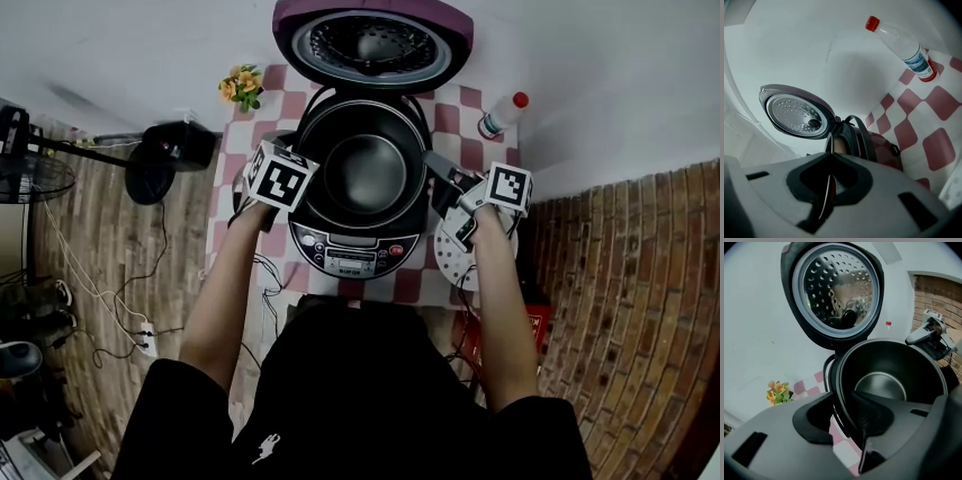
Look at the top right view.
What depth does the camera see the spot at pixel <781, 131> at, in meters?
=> 0.254 m
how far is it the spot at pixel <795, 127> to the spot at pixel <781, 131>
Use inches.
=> 3.1 in
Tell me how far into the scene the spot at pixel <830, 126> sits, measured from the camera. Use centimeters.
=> 23.4 cm
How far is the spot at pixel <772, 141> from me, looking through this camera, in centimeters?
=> 124.6 cm
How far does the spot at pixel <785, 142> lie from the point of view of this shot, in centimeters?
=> 129.6 cm
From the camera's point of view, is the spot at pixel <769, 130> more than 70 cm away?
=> yes
